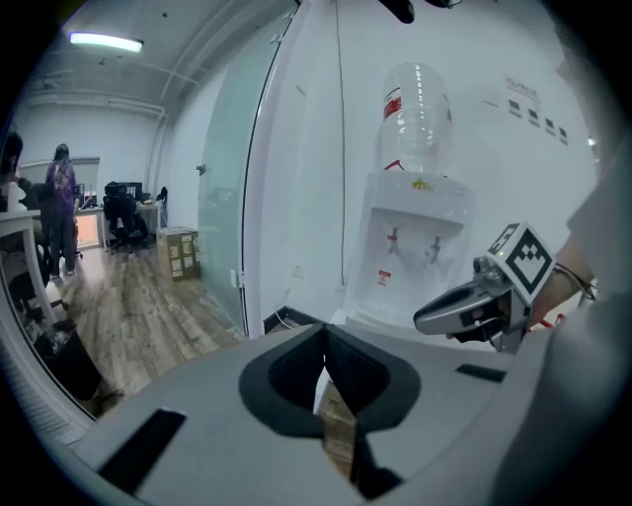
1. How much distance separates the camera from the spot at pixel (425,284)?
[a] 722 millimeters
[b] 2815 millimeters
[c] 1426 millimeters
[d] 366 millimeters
[d]
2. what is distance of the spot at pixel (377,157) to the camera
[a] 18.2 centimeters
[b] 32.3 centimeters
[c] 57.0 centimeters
[c]
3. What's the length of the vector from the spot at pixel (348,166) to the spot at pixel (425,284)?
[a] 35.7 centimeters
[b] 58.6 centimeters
[b]
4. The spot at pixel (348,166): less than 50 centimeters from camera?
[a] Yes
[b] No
[b]
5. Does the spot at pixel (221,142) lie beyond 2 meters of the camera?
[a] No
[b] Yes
[a]
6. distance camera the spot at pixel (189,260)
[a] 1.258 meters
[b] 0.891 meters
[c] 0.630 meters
[a]
